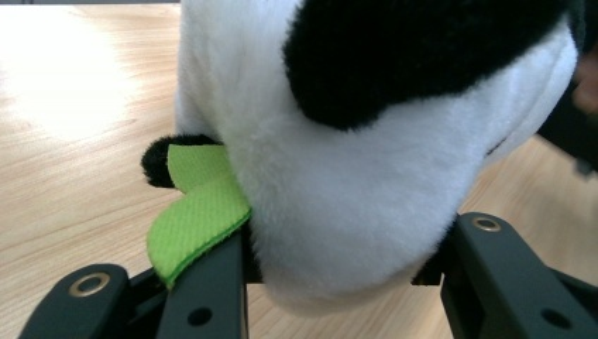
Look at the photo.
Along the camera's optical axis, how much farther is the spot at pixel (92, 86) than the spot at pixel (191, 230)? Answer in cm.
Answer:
I'd say 18.0 centimetres.
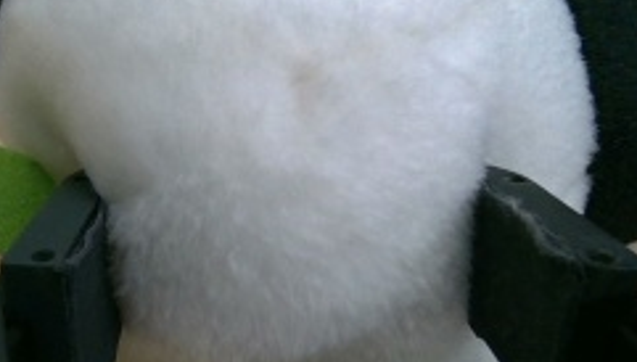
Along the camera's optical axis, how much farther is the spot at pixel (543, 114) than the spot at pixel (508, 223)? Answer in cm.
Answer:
I'd say 3.5 centimetres.
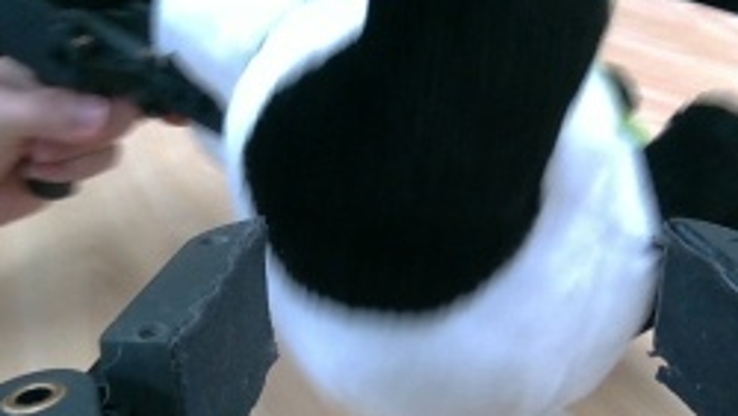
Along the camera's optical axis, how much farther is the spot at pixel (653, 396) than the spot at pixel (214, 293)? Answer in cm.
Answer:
I'd say 16.3 centimetres.
